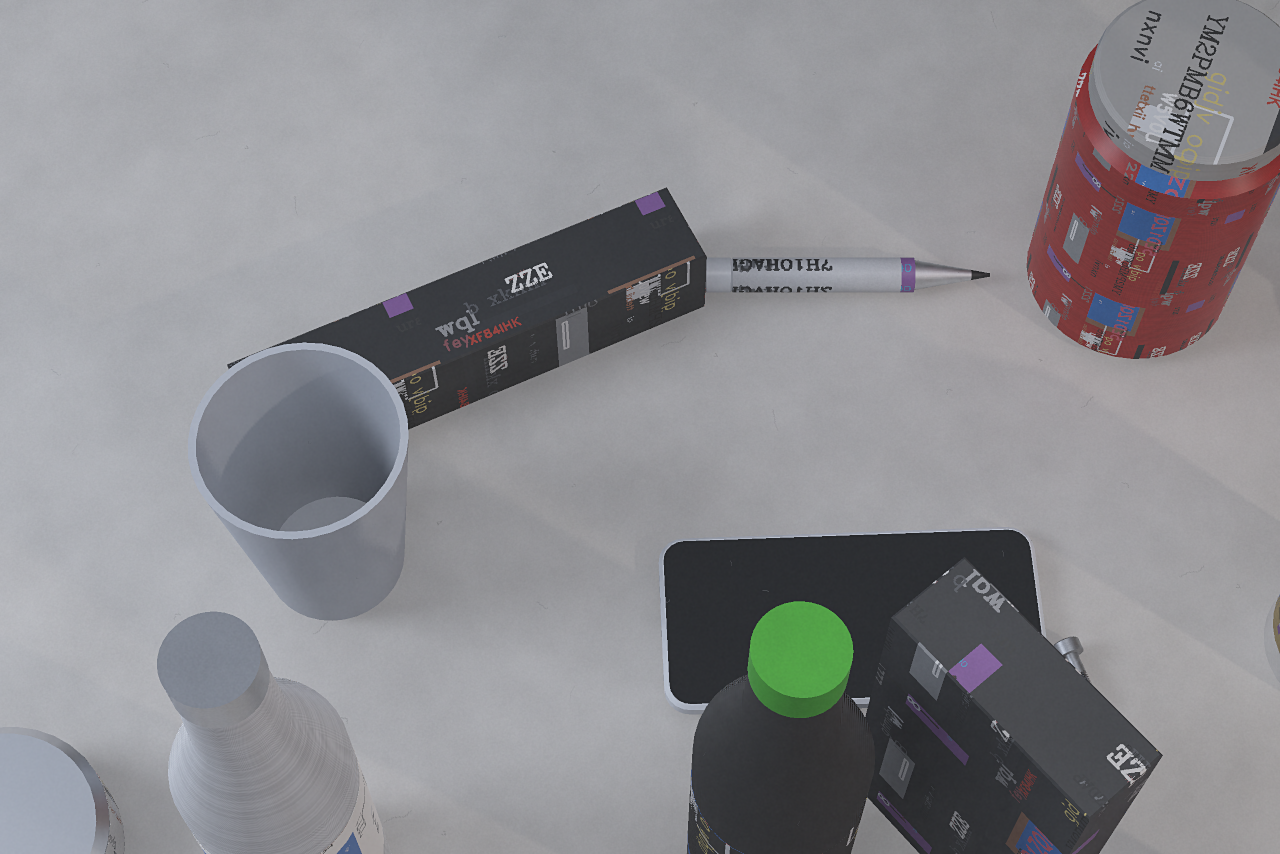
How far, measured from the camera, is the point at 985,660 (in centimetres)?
69.6

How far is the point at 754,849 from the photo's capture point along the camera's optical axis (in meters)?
0.711

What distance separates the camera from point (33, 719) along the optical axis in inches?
34.01

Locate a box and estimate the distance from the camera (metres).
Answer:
[528,308], 0.901 metres

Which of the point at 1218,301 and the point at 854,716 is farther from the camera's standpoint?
the point at 1218,301

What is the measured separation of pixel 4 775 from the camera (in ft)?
2.679

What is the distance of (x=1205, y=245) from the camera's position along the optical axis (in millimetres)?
851

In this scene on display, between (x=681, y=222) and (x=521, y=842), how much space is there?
10.54 inches

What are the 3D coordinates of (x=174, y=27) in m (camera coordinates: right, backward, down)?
(-0.219, -1.021, -0.188)

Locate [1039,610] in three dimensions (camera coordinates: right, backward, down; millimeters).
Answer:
(161, -875, 74)

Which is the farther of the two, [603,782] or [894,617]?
[603,782]

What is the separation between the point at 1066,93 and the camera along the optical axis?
1002 mm

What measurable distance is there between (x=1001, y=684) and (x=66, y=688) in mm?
389

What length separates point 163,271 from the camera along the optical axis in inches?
37.77

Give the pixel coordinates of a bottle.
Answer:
(783, 745)

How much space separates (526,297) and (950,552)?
0.204m

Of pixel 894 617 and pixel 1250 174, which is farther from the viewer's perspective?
pixel 1250 174

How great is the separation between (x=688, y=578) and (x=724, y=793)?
19.5 cm

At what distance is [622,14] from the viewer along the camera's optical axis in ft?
3.358
